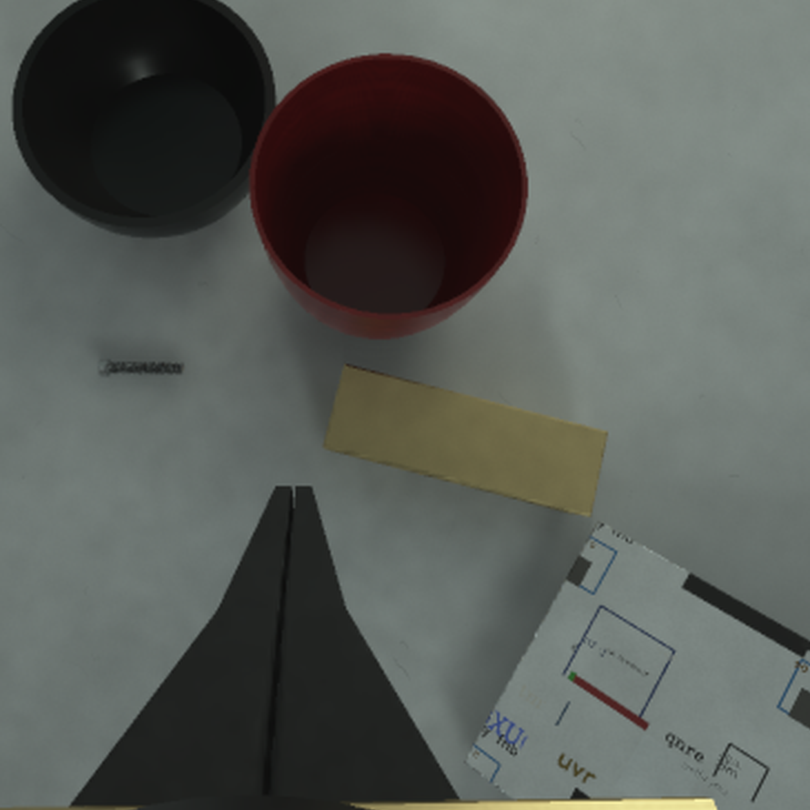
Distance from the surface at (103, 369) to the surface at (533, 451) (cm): 13.9
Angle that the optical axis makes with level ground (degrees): 83
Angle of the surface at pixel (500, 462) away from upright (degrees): 90
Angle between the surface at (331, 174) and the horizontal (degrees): 77
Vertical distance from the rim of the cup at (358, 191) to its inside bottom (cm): 7.2
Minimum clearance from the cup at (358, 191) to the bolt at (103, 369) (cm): 4.6
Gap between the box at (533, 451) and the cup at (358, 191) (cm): 0.9
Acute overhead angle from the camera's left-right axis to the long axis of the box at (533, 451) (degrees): 14
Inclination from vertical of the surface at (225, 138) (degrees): 90
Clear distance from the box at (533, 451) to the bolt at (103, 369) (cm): 5.1
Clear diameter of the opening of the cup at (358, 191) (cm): 6.6
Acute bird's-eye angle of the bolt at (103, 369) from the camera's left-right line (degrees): 0
